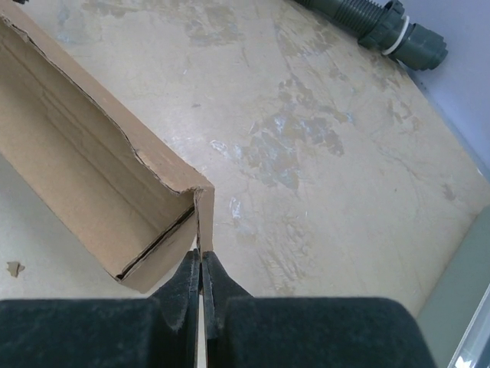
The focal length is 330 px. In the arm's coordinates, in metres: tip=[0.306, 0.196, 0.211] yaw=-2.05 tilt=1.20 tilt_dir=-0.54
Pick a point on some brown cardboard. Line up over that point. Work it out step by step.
Brown cardboard: pixel (126, 195)
Going straight down, the gripper lands at: (171, 288)
Error right in the picture ≈ -0.036 m
Error up in the picture ≈ 0.026 m
Picture right, in the arm's axes = (cos(yaw), sin(yaw)) = (cos(-2.05), sin(-2.05)) = (-0.461, -0.887)
Picture up, in the arm's axes = (-sin(yaw), cos(yaw)) = (0.887, -0.461)
Move = error right * picture right + error up * picture up = -0.036 * (-0.461, -0.887) + 0.026 * (0.887, -0.461) = (0.040, 0.020) m
Goal = tip + move = (0.306, 0.196) + (0.040, 0.020) = (0.346, 0.216) m
Length of the move = sqrt(0.040^2 + 0.020^2) = 0.045 m
Lined up before the move (within 0.02 m)? 0.045 >= 0.02, so no
